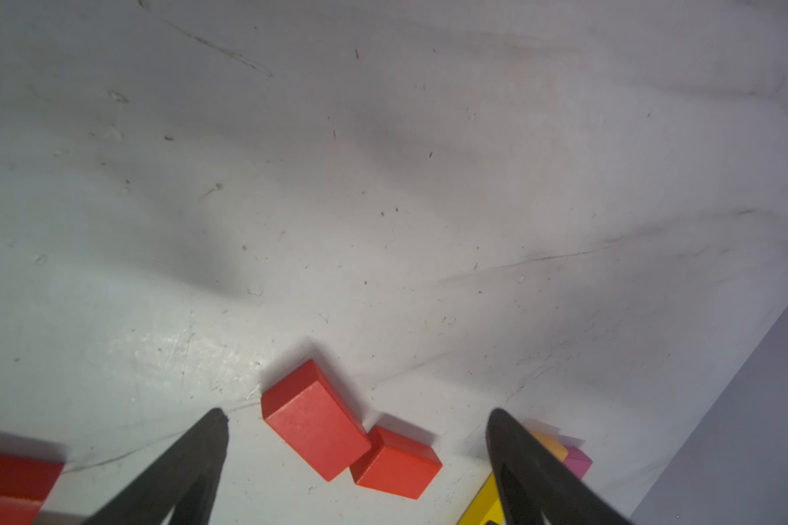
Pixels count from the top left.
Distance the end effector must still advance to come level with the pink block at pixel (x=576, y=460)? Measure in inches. Close to 4.1in.
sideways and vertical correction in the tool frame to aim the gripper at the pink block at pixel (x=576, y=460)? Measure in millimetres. Move the gripper 201mm to the right and 194mm down.
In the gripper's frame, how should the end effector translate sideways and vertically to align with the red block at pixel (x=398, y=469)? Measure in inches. The sideways and vertical offset from the gripper's axis to the red block at pixel (x=398, y=469) is 0.9in to the right and 3.9in down.
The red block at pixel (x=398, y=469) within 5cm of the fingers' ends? no
